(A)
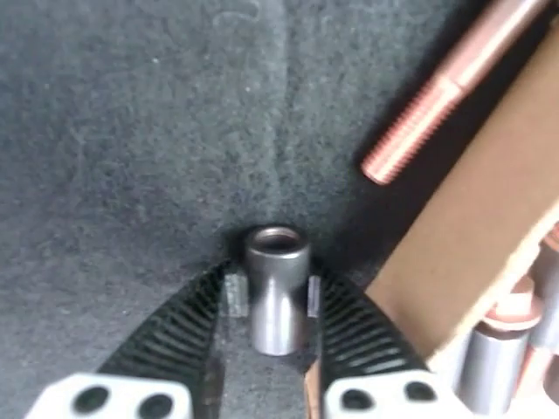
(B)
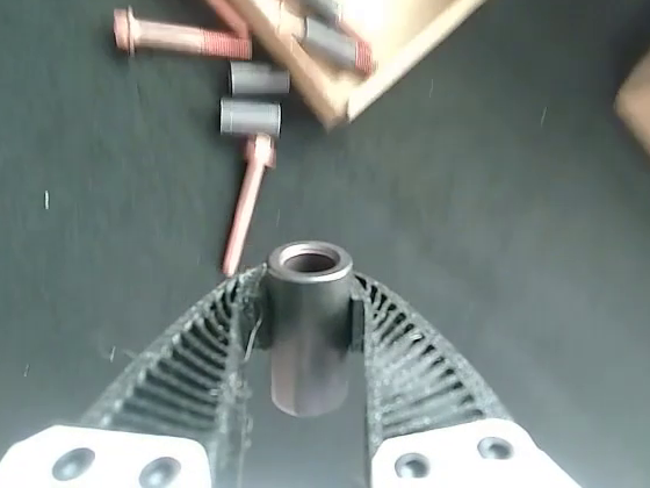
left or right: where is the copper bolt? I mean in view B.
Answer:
left
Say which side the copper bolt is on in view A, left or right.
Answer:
right
